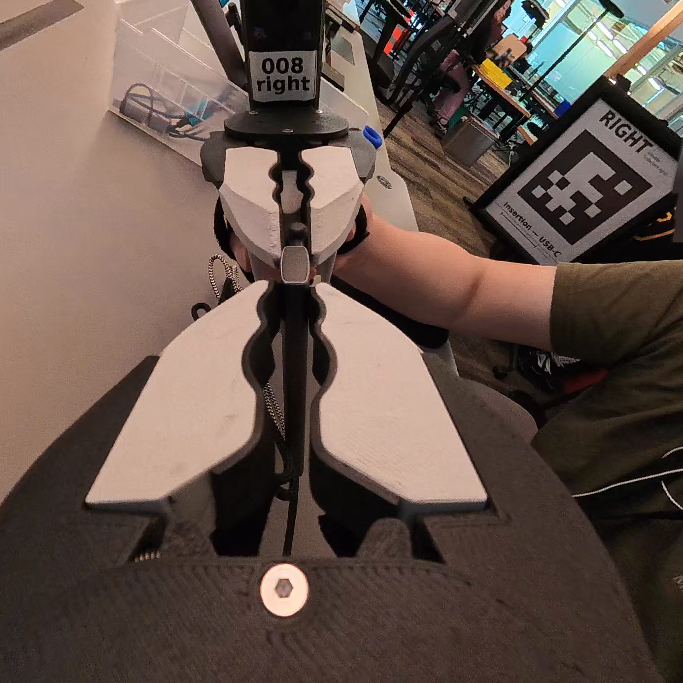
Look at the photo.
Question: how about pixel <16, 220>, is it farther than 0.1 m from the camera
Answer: yes

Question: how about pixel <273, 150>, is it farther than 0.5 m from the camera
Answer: no

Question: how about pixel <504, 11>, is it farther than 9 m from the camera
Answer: no

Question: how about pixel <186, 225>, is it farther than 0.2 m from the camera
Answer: yes

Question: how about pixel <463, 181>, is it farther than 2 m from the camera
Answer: yes

